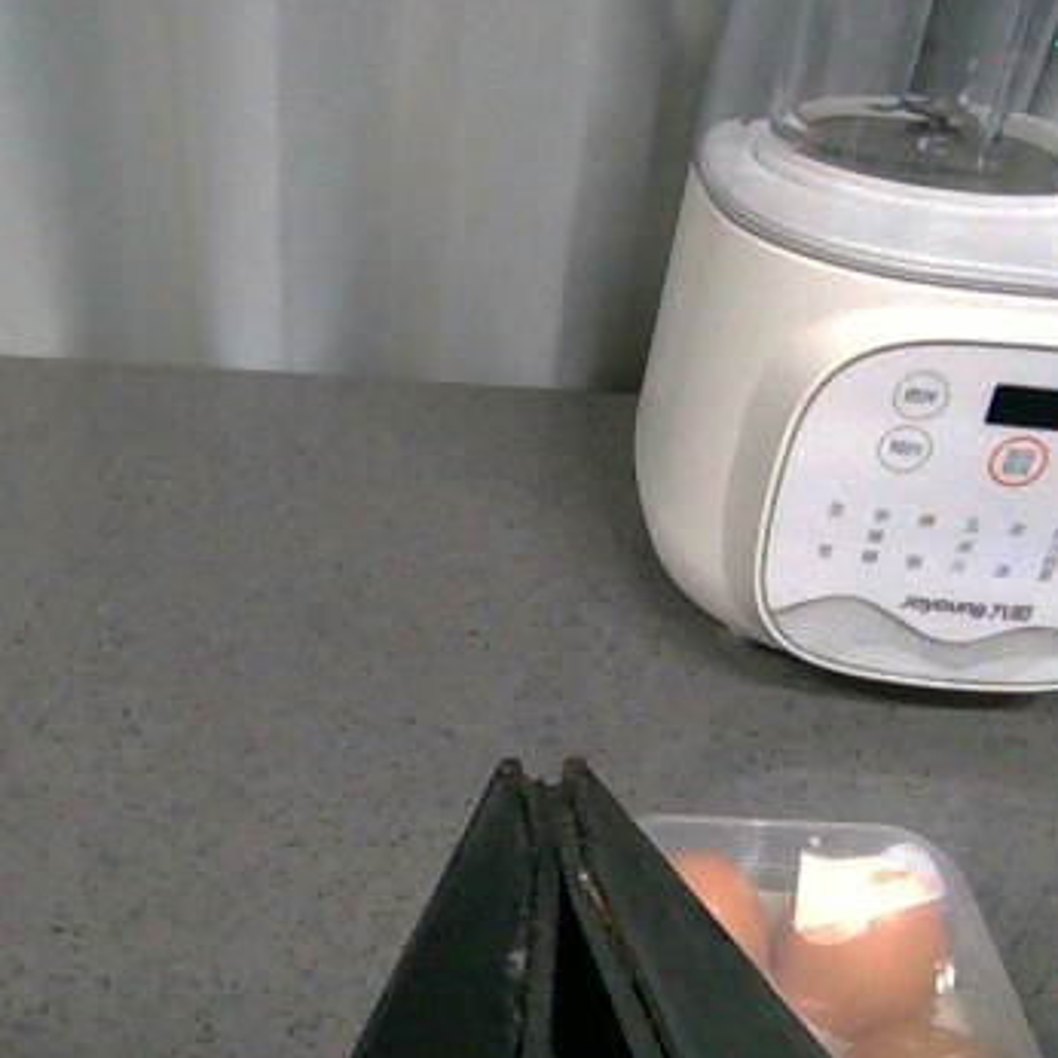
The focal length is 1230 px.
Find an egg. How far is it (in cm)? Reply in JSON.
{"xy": [744, 903], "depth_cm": 30.8}
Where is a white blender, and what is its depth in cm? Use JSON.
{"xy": [970, 331], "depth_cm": 37.4}
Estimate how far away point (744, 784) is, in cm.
42.7
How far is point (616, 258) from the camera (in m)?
0.640
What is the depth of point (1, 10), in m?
0.585
